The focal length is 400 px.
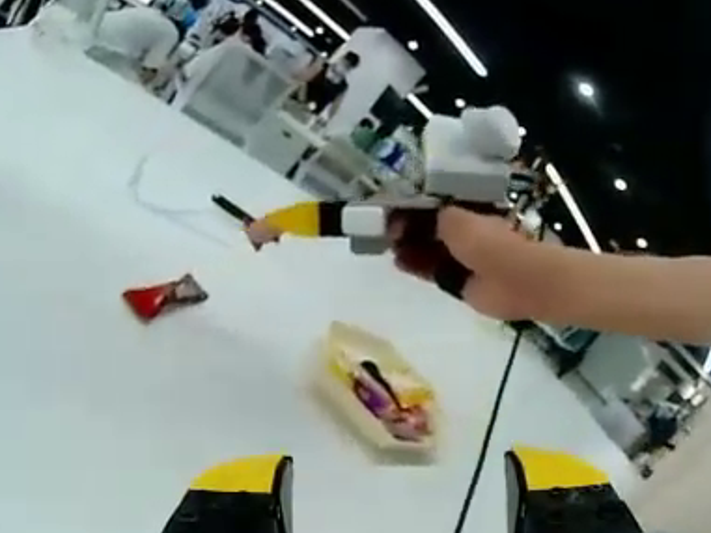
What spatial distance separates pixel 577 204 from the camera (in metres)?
4.597

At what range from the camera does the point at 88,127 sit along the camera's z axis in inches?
19.87

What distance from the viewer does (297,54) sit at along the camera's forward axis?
5092 mm

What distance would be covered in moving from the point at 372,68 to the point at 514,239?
5426mm

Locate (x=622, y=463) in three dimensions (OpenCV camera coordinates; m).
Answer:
(1.020, 0.775, 1.143)

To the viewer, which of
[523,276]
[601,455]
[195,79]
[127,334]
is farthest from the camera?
[195,79]

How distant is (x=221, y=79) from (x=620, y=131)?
370.3 centimetres

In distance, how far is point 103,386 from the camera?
0.231 m

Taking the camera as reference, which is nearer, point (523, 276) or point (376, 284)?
point (523, 276)

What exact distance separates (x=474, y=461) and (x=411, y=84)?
5302 millimetres

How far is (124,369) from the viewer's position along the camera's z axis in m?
0.259

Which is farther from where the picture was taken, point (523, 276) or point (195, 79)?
point (195, 79)

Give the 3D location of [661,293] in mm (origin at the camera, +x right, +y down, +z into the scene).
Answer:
(215, 19, 218)

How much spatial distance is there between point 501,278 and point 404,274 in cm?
95.4

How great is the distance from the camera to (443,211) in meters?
0.278

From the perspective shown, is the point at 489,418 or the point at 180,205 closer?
the point at 180,205

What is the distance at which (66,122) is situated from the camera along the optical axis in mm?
461

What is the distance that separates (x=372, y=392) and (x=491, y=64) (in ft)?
15.085

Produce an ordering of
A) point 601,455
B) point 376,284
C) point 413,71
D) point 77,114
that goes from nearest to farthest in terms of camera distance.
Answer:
1. point 77,114
2. point 376,284
3. point 601,455
4. point 413,71

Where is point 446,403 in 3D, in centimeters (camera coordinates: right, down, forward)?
(14.9, 22.8, 61.8)

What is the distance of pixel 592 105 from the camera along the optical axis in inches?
128.50

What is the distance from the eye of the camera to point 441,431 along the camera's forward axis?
19.75 inches

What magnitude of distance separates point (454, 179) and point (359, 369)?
0.981ft
